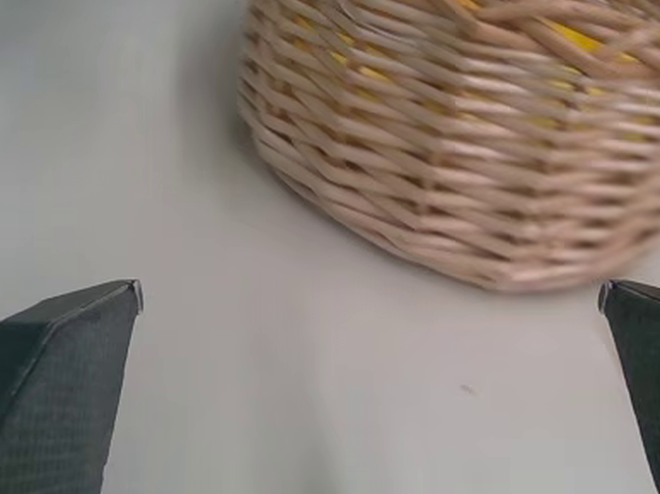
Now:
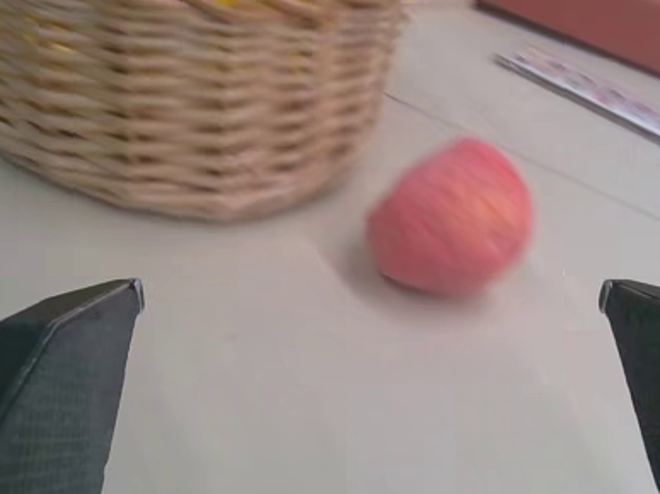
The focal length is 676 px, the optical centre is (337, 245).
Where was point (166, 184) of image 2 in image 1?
[449, 241]
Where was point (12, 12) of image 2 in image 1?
[331, 29]
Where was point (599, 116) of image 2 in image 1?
out of view
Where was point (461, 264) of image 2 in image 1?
out of view
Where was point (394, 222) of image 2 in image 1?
out of view
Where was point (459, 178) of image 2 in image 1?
out of view
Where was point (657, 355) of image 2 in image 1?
on the gripper
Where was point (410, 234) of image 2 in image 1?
out of view
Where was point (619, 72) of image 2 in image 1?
out of view
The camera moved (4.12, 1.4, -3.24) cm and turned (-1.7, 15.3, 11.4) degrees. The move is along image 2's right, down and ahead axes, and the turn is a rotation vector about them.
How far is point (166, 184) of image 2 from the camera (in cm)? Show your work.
Match in image 1: (449, 241)
Lens distortion: small
Without the rotation = (449, 241) rotated by (1.7, -15.3, -11.4) degrees = (263, 217)
Parallax in x = 263 − 166 = 97 px
Pixels from centre = 263 − 337 = -74 px
Depth = (focal length × move right − pixels from centre × move ahead) ÷ parallax = (676 × 4.12 − (-74) × (-3.24)) ÷ 97 = (2785.12 − 239.76) ÷ 97 = 2545.36 ÷ 97 = 26.2 cm
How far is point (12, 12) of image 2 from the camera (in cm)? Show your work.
Match in image 1: (331, 29)
Lens distortion: small
Without the rotation = (331, 29) rotated by (1.7, -15.3, -11.4) degrees = (97, 20)
Parallax in x = 97 − 12 = 85 px
Pixels from centre = 97 − 337 = -240 px
Depth = (focal length × move right − pixels from centre × move ahead) ÷ parallax = (676 × 4.12 − (-240) × (-3.24)) ÷ 85 = (2785.12 − 777.6) ÷ 85 = 2007.52 ÷ 85 = 23.6 cm
